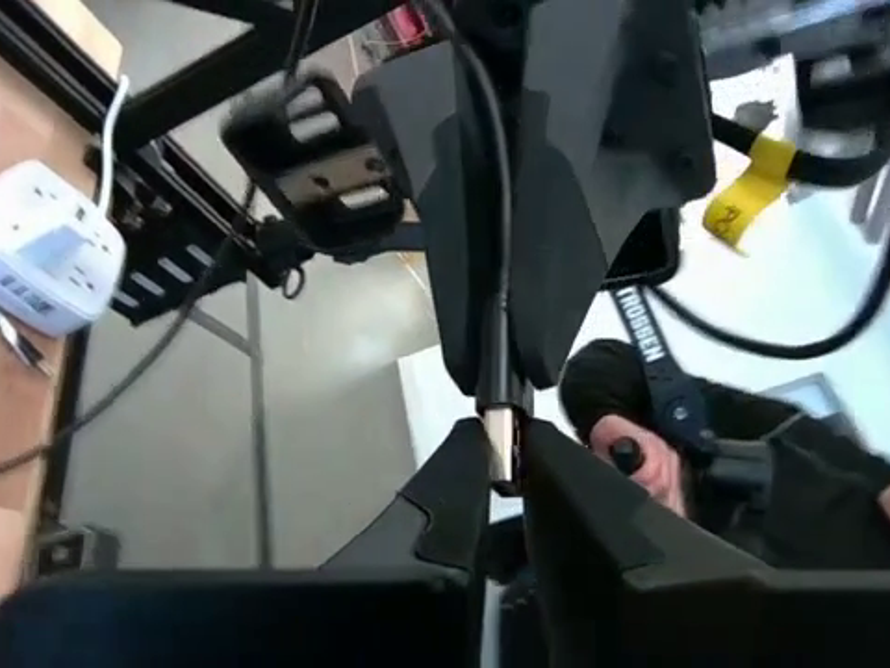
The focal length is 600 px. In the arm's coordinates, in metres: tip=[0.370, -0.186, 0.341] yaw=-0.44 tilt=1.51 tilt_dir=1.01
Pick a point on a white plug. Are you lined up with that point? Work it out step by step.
White plug: at (34, 242)
Spot straight below the gripper: left of the image
Error right in the image ~ -0.075 m, ignoring height (the point only appears right of the landing spot because of the viewpoint)
Error up in the image ~ 0.310 m
Image right, in the arm's axes = (cos(yaw), sin(yaw)) = (cos(-0.44), sin(-0.44)) = (0.905, -0.426)
Image up, in the arm's axes = (-sin(yaw), cos(yaw)) = (0.426, 0.905)
Move = error right * image right + error up * image up = -0.075 * (0.905, -0.426) + 0.310 * (0.426, 0.905) = (0.064, 0.312) m
New position = tip + move = (0.370, -0.186) + (0.064, 0.312) = (0.434, 0.126) m
Length of the move = sqrt(0.064**2 + 0.312**2) = 0.318 m
Lined up (within 0.02 m)? 0.318 >= 0.02, so no
